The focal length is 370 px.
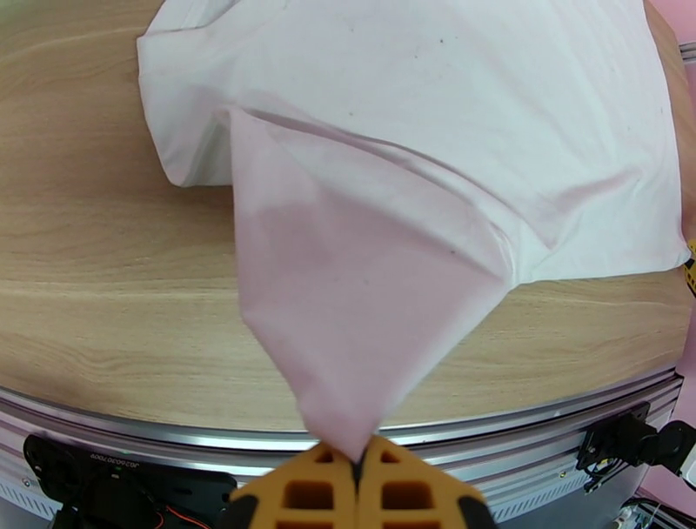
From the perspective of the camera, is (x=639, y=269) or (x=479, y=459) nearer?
(x=479, y=459)

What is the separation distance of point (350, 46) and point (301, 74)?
41 mm

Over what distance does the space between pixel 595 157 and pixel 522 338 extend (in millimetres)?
201

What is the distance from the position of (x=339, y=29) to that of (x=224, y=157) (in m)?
0.120

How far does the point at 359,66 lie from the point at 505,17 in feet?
0.545

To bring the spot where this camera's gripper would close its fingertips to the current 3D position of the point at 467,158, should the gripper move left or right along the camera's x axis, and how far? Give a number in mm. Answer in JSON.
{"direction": "right", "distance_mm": 82}

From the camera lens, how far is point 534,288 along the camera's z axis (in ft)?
0.936

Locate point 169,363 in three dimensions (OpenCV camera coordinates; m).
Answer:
(-0.119, 0.059, 0.210)

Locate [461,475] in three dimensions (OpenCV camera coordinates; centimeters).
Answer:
(10.3, 19.3, 29.6)

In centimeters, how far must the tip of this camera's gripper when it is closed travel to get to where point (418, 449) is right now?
21.8

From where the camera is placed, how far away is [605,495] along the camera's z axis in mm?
424

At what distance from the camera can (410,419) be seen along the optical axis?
0.267 m

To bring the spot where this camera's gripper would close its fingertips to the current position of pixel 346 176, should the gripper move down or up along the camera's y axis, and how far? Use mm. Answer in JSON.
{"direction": "up", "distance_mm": 107}

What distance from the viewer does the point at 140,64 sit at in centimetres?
17.5

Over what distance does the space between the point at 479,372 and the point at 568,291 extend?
120 mm

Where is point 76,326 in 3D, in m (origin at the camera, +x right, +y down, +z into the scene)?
(-0.185, 0.037, 0.187)

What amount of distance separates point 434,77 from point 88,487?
0.409m

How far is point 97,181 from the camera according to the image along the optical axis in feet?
0.595

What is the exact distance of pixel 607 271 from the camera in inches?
12.56

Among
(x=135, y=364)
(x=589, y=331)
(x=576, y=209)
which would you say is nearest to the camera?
(x=135, y=364)

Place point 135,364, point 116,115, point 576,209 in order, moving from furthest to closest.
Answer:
point 576,209 > point 135,364 > point 116,115

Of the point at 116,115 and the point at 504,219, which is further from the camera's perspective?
the point at 504,219

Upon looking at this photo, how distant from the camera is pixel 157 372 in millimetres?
208

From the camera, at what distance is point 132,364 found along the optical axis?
0.664 ft

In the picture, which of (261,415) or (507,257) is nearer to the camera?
(261,415)

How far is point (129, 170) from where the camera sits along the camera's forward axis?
187 mm

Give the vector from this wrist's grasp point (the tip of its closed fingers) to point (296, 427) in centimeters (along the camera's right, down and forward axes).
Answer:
(-4.3, 6.2, 15.0)
